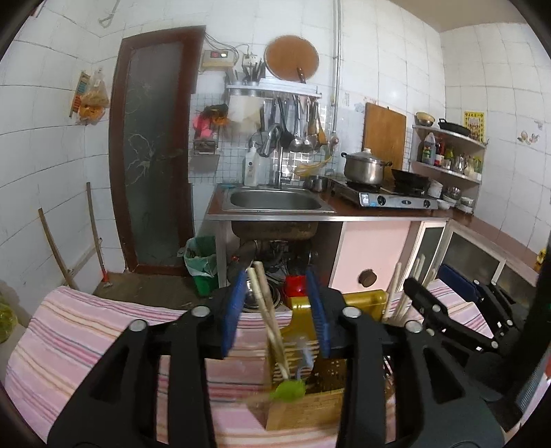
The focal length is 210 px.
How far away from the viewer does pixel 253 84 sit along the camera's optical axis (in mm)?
1084

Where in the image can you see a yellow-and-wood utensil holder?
(312, 410)

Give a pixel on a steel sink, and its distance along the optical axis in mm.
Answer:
(275, 200), 1109 mm

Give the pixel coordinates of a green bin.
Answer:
[203,262]

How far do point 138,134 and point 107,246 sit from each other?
947 millimetres

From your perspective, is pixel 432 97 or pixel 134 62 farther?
pixel 432 97

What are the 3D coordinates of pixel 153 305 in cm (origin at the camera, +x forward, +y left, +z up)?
(121.3, 83.2, -56.0)

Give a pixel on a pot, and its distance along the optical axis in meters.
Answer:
[365,169], 1.084 meters

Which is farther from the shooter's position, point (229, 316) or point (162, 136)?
point (162, 136)

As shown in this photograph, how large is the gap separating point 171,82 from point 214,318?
1.516m

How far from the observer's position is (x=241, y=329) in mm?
329

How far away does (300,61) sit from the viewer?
1.115 metres

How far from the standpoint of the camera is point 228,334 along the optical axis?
0.237 feet

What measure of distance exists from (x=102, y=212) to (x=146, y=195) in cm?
44.9

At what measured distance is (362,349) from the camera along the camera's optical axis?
0.189 feet

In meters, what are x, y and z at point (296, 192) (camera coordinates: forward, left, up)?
(1.286, -0.129, 0.191)

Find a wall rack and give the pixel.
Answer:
(281,87)

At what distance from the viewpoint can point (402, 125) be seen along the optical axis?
55.70 inches

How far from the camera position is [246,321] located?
0.348 meters

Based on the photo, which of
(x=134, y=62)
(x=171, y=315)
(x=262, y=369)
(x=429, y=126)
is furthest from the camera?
(x=429, y=126)

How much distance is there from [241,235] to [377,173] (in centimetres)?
82.2

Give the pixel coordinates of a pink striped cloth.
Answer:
[103, 345]

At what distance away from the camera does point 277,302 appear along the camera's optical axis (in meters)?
1.170
